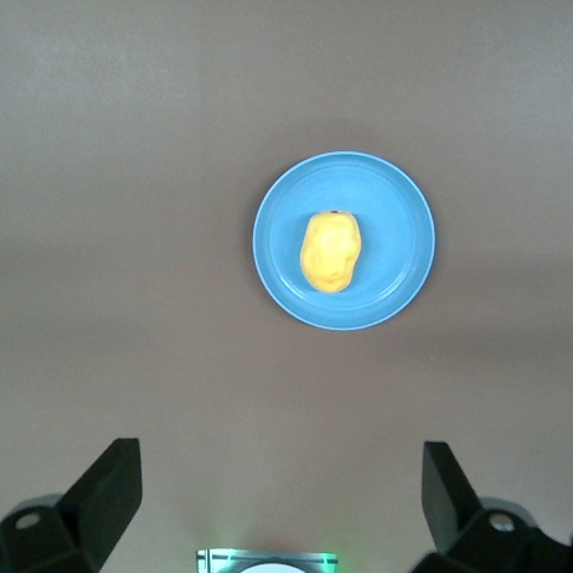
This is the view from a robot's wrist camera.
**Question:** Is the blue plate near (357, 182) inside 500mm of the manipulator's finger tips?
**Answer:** yes

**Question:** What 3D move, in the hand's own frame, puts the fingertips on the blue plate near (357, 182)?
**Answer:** right 58mm, up 120mm, forward 378mm

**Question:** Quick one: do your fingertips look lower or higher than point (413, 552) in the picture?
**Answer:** higher

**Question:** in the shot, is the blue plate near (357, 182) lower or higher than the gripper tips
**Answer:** higher

